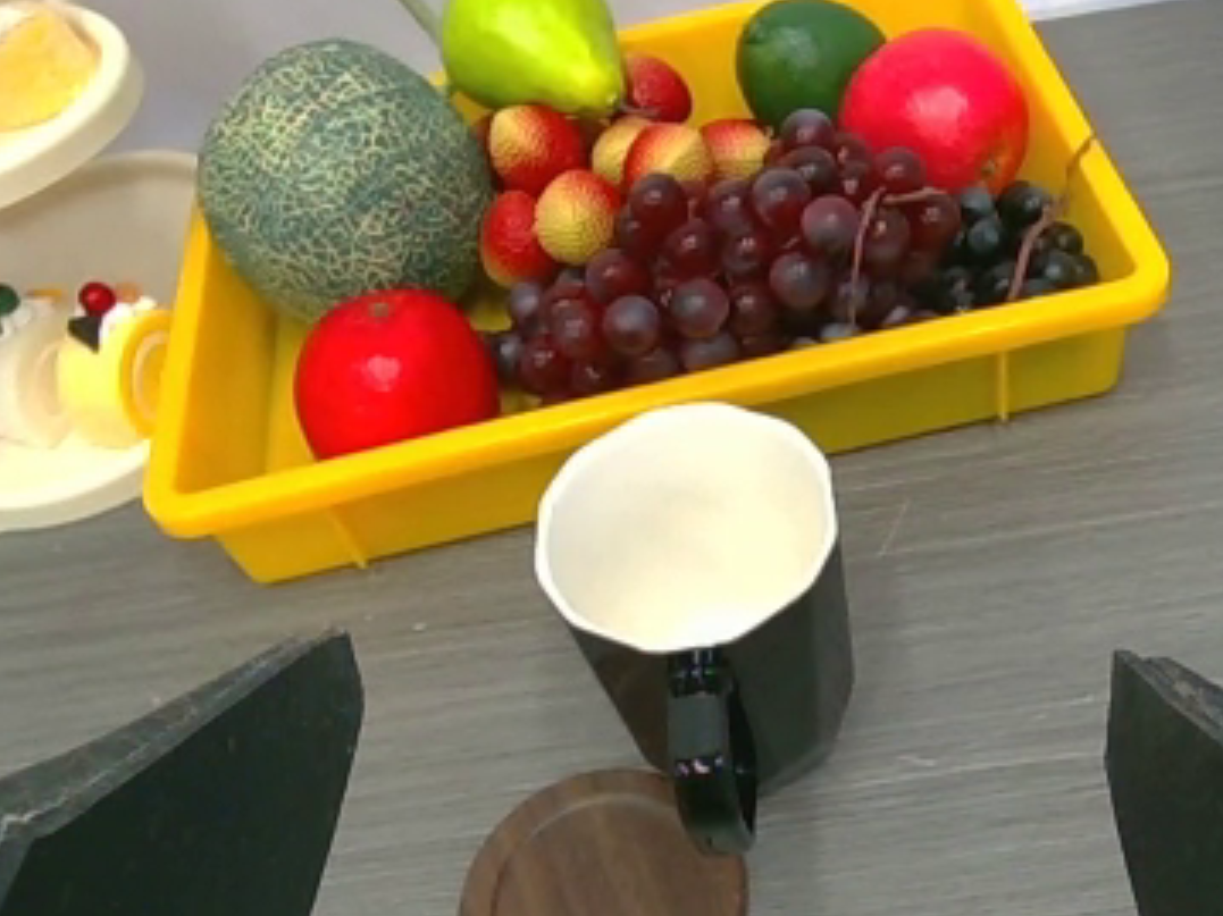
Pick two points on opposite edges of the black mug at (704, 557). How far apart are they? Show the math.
Real span ≈ 11.7 cm
Edges: (623, 422), (823, 755)
Span in pixels = √((823 - 623)² + (755 - 422)²) = 388 px
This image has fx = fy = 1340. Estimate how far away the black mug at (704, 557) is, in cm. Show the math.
Distance from the camera = focal length · real span / span in pixels = 1340 · 11.7 / 388 = 40.4 cm
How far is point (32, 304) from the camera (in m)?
0.562
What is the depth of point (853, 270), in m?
0.460
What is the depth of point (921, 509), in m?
0.493
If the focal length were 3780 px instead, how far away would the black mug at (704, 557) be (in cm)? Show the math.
Distance from the camera = focal length · real span / span in pixels = 3780 · 11.7 / 388 = 114.0 cm
